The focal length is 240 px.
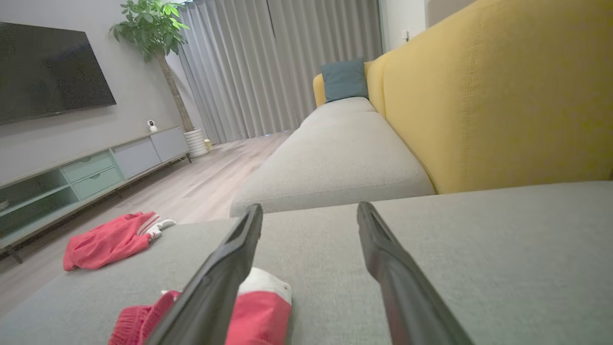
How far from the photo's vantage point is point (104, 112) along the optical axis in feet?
7.906

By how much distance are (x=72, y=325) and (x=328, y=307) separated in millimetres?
341

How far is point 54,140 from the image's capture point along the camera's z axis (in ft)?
6.441

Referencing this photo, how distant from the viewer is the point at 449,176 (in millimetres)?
529

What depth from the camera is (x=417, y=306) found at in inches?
2.33

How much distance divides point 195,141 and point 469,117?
11.293 feet

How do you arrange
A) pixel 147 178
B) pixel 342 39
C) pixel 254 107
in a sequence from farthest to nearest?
pixel 254 107
pixel 342 39
pixel 147 178

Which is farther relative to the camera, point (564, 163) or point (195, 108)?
point (195, 108)

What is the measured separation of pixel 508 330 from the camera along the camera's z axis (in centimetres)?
17.6

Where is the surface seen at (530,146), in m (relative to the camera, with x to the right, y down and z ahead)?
(0.415, -0.085, 0.423)

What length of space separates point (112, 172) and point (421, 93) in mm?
2538

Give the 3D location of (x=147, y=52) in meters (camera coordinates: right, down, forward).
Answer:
(-2.017, -1.766, 2.908)

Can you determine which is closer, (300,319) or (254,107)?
(300,319)

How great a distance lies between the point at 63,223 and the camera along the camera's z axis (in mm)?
1955

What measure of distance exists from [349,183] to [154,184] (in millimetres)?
2550

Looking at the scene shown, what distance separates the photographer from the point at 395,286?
0.221 feet

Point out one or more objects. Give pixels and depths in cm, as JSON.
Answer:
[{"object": "garment", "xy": [259, 311], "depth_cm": 19.7}]

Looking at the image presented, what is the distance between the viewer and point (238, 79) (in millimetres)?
3588
